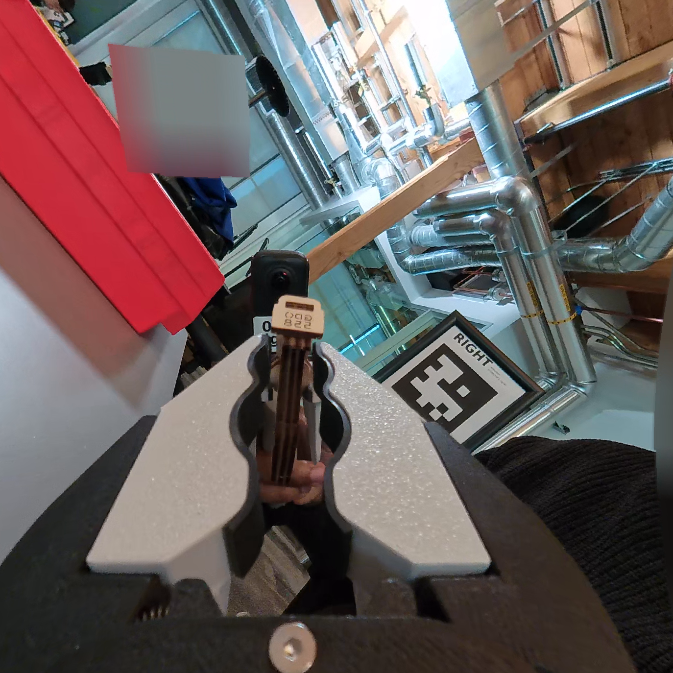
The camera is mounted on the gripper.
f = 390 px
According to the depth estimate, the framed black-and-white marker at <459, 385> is 84.3 centimeters from the camera.
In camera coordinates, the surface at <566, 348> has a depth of 292.6 centimeters.
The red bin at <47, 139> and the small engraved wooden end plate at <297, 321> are 33.1 centimeters apart.
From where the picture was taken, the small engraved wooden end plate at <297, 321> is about 13.1 centimeters away.
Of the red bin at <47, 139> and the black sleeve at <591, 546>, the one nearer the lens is the black sleeve.
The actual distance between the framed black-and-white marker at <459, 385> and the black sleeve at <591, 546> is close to 58.4 centimeters.
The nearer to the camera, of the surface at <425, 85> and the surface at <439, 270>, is the surface at <425, 85>.
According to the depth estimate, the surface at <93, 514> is 6.4 centimeters from the camera.
